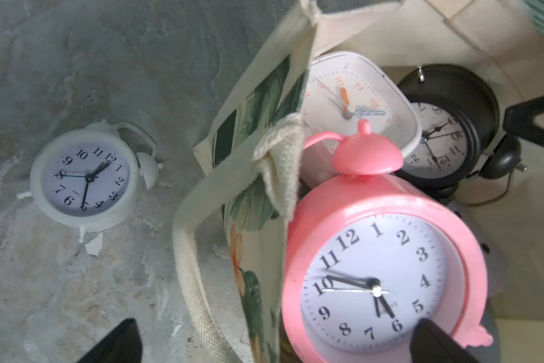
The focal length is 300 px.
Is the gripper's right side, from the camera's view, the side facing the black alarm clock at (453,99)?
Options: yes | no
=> yes
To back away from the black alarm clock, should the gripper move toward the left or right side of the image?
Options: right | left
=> left
